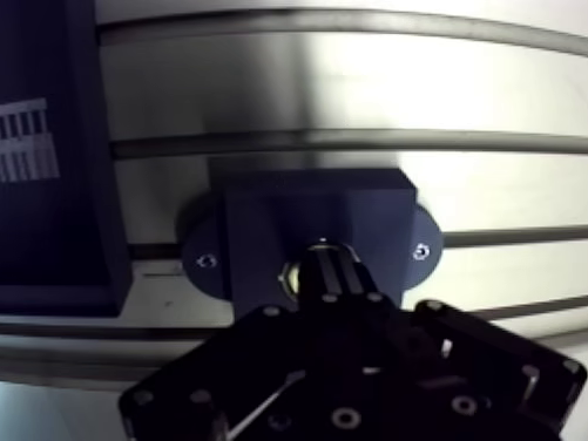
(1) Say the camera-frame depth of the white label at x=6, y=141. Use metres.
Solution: Around 0.164 metres.
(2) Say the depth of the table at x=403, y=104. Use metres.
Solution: Around 0.180 metres.
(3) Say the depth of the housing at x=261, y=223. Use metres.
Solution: Around 0.171 metres.
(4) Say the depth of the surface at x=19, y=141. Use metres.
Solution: Around 0.165 metres.
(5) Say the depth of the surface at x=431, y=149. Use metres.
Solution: Around 0.192 metres.
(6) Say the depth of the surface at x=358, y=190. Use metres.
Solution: Around 0.171 metres.
